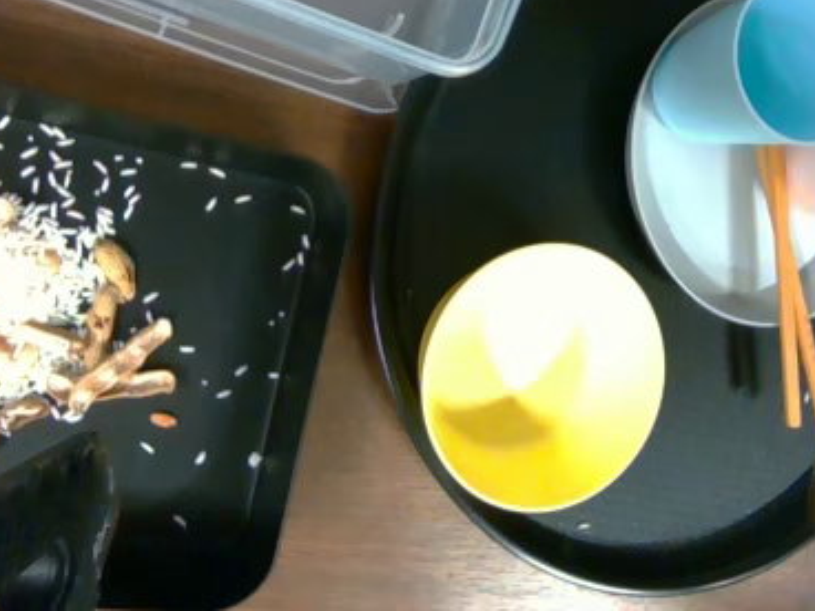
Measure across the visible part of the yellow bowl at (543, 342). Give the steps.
Actual size ≈ 12.0 cm
Edge pixels: (542, 244), (542, 510)
Size in the image = 510 - 244 = 266 px
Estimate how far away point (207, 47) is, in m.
0.32
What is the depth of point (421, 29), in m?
0.34
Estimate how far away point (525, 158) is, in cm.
37.0
